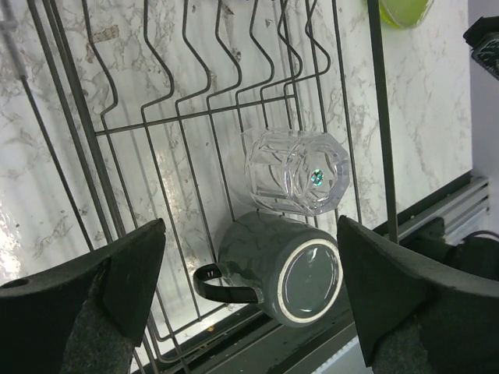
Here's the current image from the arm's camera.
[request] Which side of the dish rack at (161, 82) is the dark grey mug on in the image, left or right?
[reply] Right.
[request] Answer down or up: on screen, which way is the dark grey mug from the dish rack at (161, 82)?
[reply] Down.
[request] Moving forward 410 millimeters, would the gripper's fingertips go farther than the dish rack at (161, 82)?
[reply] Yep.
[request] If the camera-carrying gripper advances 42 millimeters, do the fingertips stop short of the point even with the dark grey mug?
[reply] Nope.
